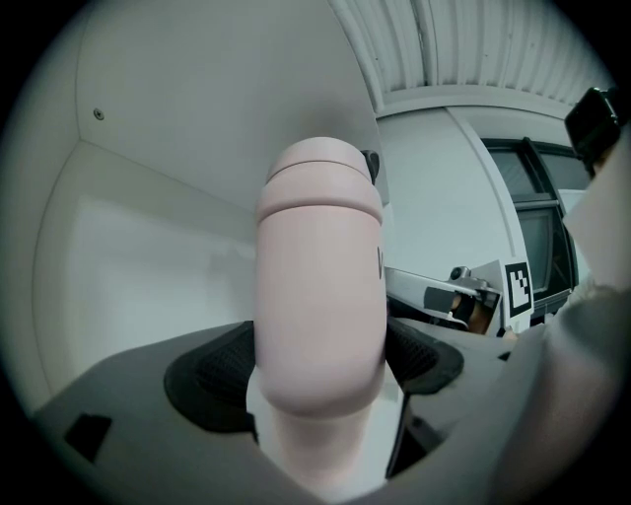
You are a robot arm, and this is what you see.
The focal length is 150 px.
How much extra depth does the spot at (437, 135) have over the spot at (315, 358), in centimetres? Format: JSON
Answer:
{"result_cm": 65.8}
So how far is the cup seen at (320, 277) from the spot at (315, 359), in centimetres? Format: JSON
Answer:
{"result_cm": 3.5}
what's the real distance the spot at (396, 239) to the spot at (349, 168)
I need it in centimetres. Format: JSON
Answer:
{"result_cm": 81.2}
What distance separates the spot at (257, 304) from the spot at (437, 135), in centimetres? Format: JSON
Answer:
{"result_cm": 134.6}
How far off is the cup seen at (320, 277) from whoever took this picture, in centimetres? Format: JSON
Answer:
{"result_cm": 5.8}
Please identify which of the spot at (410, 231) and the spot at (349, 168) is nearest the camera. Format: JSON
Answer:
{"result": "spot at (349, 168)"}
